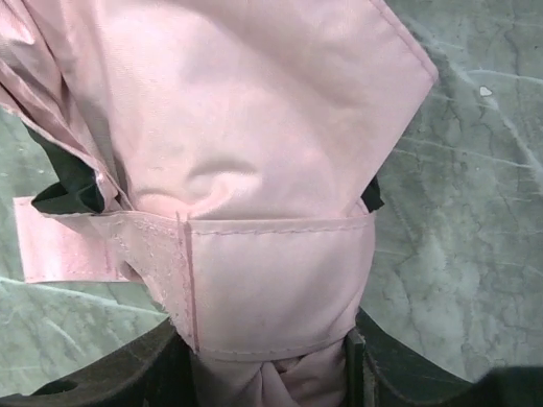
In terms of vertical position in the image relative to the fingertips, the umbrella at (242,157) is further up.
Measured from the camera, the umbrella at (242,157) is 8.4 cm away.
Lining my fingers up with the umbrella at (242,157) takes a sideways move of 0.4 cm left.
